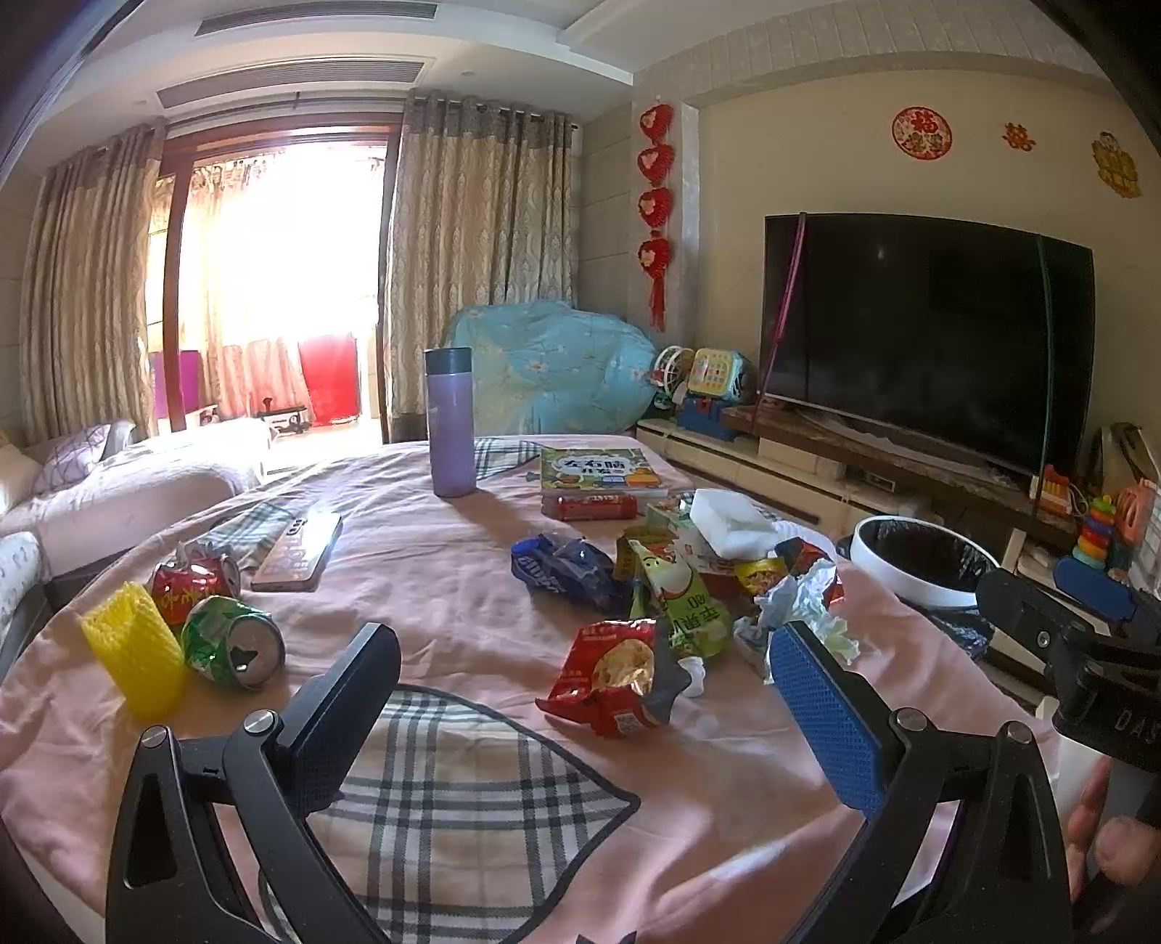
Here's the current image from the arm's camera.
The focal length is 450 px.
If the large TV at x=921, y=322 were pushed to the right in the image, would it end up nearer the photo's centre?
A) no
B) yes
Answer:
A) no
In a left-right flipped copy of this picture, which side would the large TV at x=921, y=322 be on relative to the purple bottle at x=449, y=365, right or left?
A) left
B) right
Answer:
A) left
